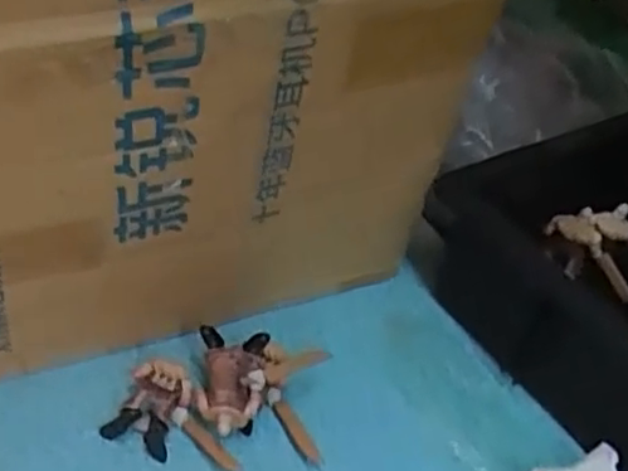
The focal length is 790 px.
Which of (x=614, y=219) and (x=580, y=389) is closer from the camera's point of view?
(x=580, y=389)

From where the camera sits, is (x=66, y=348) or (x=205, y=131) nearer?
(x=205, y=131)

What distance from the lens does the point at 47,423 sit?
0.422 m

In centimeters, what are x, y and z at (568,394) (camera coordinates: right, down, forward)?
(14.6, 9.3, 48.7)

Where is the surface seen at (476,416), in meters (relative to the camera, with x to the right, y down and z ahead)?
(0.093, 0.107, 0.483)

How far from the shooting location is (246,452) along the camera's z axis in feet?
1.438

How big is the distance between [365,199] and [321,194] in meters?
0.036

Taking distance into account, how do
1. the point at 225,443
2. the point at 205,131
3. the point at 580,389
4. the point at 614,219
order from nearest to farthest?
the point at 205,131 < the point at 225,443 < the point at 580,389 < the point at 614,219

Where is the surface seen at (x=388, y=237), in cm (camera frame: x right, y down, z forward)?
(4.5, 0.1, 51.4)

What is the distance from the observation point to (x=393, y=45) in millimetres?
389

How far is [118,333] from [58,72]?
0.193 m

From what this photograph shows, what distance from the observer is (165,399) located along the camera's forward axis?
1.408 feet

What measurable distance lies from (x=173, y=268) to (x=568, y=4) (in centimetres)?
73.4

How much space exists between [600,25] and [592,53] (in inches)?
12.47

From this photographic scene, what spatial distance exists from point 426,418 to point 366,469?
0.053 m

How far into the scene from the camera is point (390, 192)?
478 mm

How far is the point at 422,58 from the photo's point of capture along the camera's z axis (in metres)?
0.405

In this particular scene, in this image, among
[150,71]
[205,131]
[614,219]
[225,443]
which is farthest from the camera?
[614,219]

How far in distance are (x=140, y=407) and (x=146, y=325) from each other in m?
0.053

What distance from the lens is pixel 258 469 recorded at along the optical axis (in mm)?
433

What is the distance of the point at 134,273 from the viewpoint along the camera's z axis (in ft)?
1.368

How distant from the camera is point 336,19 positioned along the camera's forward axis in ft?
1.176
